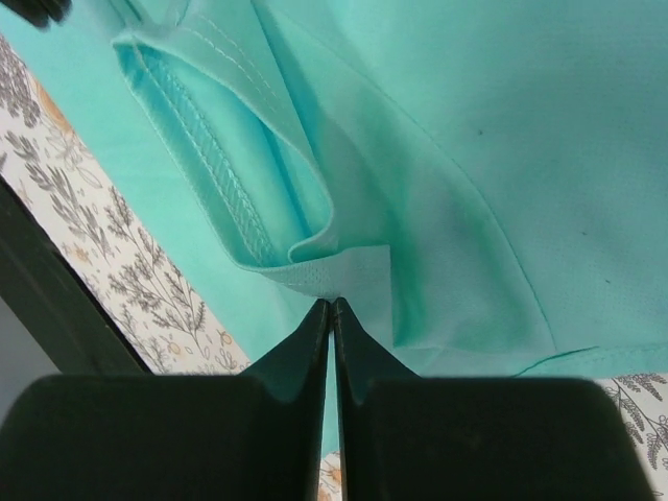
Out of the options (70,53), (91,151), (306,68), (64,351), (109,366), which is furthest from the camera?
(64,351)

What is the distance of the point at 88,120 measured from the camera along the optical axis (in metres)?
0.230

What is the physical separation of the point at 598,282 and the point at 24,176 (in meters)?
0.348

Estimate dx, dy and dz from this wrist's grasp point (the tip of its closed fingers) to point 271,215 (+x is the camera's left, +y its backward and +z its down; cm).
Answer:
(2.3, -1.0, -3.4)

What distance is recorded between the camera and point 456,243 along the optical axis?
0.158m

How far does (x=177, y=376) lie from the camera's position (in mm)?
34

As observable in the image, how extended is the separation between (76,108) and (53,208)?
90 mm

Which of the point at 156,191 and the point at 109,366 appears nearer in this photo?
the point at 156,191

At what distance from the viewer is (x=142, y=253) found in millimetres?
260

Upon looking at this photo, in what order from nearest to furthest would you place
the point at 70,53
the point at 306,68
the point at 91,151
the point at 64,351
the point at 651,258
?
the point at 651,258 → the point at 306,68 → the point at 70,53 → the point at 91,151 → the point at 64,351

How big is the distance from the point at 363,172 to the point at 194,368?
0.200 metres

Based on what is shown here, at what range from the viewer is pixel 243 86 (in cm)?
12.5

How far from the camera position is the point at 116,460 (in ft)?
0.097

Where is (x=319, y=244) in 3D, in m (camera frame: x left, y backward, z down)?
(0.005, -0.154, -0.004)

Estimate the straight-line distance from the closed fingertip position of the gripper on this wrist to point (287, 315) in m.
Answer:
0.079

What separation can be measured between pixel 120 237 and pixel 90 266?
2.04 inches

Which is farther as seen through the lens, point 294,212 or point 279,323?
point 279,323

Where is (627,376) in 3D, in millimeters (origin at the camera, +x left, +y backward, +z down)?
(-114, -157, 47)

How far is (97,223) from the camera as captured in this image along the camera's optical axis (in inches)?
10.58

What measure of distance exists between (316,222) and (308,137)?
0.109 feet

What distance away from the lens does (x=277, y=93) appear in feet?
0.470

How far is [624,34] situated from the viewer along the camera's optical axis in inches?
4.43

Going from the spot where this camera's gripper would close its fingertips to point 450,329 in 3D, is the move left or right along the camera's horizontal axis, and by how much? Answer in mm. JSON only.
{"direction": "right", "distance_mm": 49}

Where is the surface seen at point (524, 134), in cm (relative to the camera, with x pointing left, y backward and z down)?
(-6.4, -13.6, -4.0)

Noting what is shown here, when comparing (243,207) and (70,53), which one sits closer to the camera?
(243,207)

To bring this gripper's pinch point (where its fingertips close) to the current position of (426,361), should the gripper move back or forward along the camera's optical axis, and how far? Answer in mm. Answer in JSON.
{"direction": "forward", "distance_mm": 39}

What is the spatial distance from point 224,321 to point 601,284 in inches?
7.58
